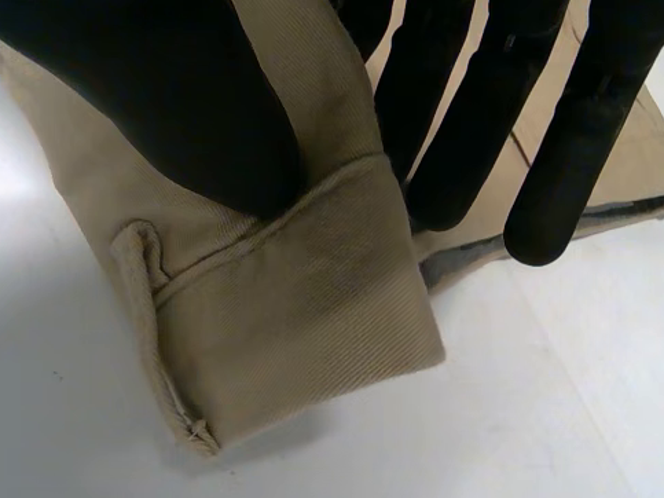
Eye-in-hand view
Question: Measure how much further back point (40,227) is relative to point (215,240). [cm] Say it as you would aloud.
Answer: Two centimetres

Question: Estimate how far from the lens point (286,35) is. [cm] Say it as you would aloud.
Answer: Twelve centimetres

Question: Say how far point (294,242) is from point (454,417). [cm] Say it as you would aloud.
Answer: Ten centimetres

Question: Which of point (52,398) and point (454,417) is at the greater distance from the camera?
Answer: Point (454,417)

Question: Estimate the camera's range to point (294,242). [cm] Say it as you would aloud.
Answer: Eleven centimetres

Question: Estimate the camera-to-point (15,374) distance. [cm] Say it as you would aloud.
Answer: Thirteen centimetres

